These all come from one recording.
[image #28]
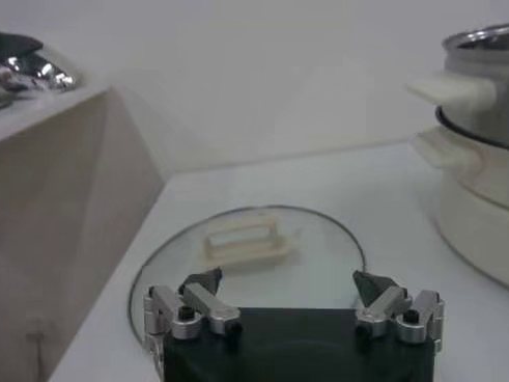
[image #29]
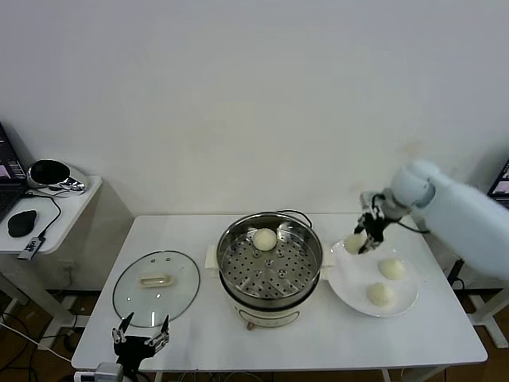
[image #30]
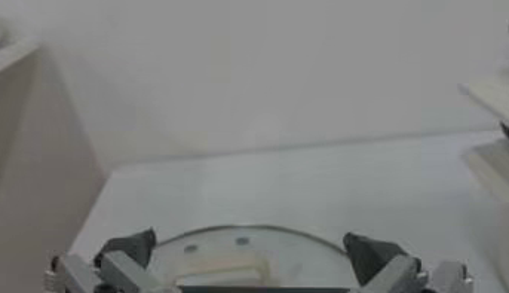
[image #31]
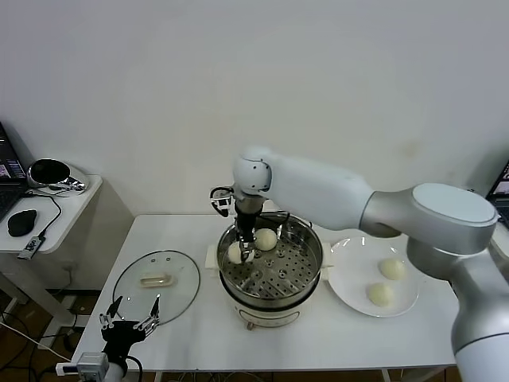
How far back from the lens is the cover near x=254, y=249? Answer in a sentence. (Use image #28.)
The depth at the cover near x=254, y=249 is 39.4 centimeters.
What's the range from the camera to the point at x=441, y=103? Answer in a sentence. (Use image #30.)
The z-distance from the camera to the point at x=441, y=103 is 69.0 centimeters.
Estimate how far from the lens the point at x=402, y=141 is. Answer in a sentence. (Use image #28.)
The camera is separated from the point at x=402, y=141 by 66.5 centimeters.
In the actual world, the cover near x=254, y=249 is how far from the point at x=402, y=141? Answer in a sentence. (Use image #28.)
distance from the cover near x=254, y=249 to the point at x=402, y=141 is roughly 43.5 centimeters
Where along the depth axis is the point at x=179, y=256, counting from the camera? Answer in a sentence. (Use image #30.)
The camera sees the point at x=179, y=256 at a depth of 49.3 centimeters.
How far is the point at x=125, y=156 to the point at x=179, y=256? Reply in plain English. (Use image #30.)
Straight-line distance, the point at x=125, y=156 to the point at x=179, y=256: 27.7 centimeters.
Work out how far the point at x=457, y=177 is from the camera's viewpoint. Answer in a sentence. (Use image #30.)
The point at x=457, y=177 appears at a camera distance of 59.4 centimeters.
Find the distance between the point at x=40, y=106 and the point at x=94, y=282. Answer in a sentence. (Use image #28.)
In the real scene, the point at x=40, y=106 and the point at x=94, y=282 are separated by 52.6 centimeters, point to point.
